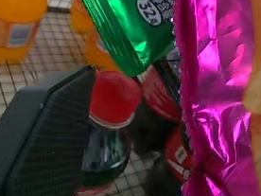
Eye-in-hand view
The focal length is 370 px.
If I'm looking through this camera, how far away is the point at [117, 86]? Say it as you would aloud. -> two hundred thirty-two millimetres
Range to the point at [80, 84]? Say it as you would aloud. -> ninety-three millimetres
how far away is the point at [260, 56] from the camera in this shot
Say it as you would aloud. -> ninety-five millimetres
How far from the camera would you say the point at [132, 9] is? Say it as you would aloud. -> one hundred twenty-eight millimetres
Range to the point at [140, 178]? Say it as you would aloud. -> three hundred eighty-six millimetres
How far back from the lens is the point at [224, 1]? Say it as you would aloud. -> ninety-eight millimetres
Give the depth of the point at [45, 115] relative to the camera. Say it as you would aloud. -> seventy-five millimetres
